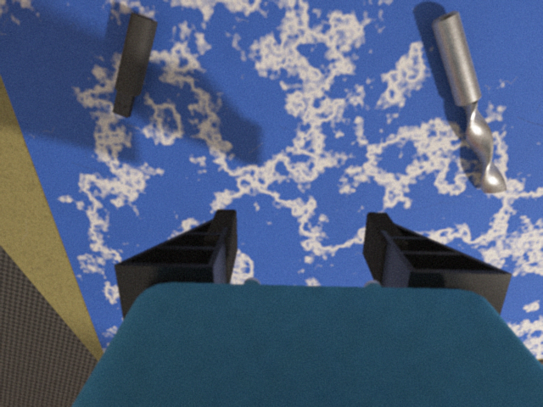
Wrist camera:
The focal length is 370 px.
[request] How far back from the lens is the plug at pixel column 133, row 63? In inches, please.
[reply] 6.9 inches
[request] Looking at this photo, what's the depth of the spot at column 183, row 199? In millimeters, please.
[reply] 217 millimeters
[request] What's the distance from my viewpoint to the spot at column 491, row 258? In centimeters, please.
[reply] 22.7 centimeters
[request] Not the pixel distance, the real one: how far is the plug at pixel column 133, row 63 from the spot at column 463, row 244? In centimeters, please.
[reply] 21.0 centimeters
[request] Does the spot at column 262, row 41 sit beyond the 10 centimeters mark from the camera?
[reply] yes
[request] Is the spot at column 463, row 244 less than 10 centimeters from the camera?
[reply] no
